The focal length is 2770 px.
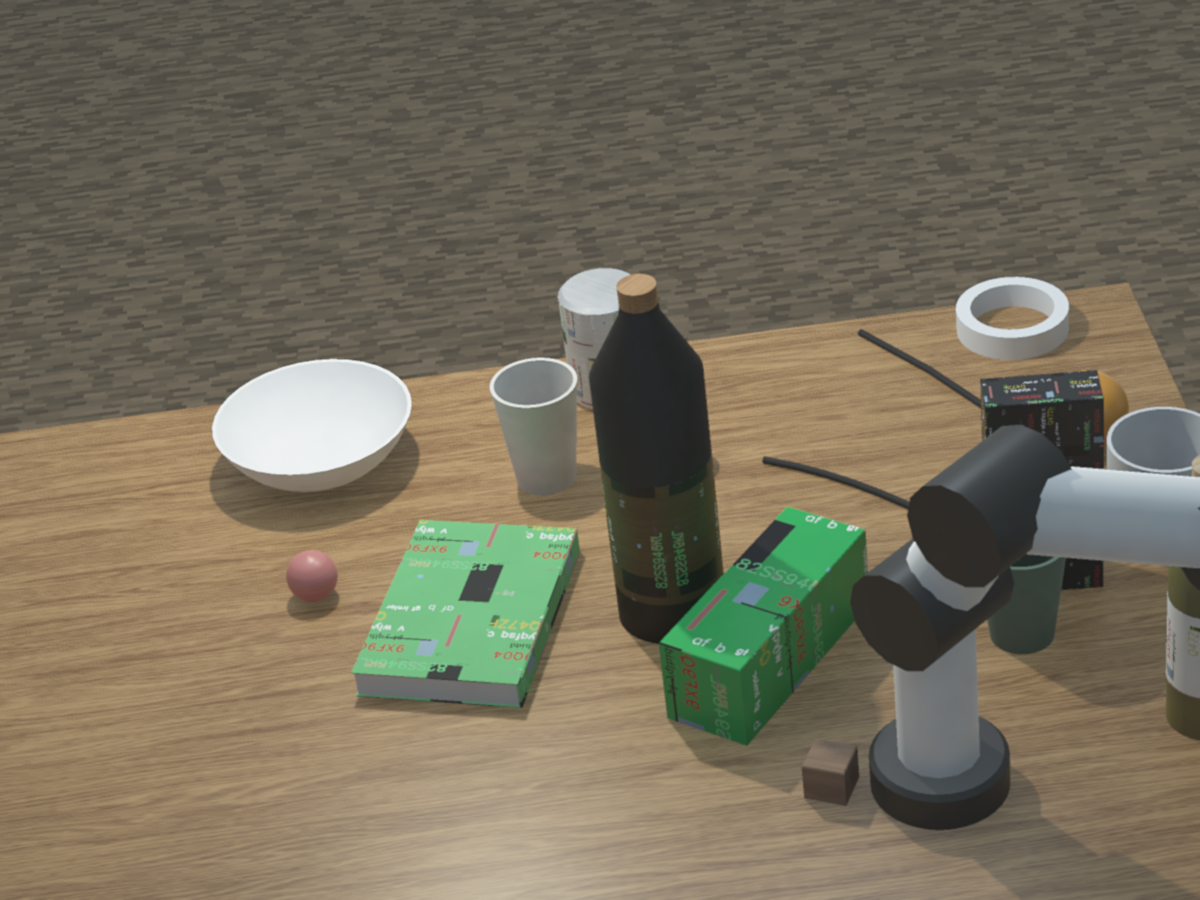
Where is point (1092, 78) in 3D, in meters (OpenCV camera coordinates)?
(0.847, -0.639, 4.760)

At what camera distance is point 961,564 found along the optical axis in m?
1.827

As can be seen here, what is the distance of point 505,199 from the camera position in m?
4.628

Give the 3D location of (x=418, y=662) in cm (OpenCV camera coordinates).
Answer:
(-14.3, 16.7, 218.0)

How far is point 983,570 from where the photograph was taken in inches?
71.39

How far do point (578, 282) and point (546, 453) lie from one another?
0.604ft

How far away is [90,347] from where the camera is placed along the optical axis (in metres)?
4.380

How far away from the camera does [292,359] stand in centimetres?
429.0

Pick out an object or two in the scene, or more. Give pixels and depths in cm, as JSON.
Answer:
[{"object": "ball", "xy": [311, 576], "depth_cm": 227.1}, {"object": "bottle", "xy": [654, 464], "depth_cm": 210.3}]

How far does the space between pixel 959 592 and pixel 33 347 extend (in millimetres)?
2781

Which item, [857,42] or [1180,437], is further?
[857,42]

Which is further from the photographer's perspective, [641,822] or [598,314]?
[598,314]

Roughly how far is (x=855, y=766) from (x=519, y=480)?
48.3 centimetres

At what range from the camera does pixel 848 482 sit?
7.707ft

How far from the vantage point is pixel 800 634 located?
2125 millimetres

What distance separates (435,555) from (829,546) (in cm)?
34.1

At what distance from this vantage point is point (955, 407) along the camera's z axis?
243.2 cm
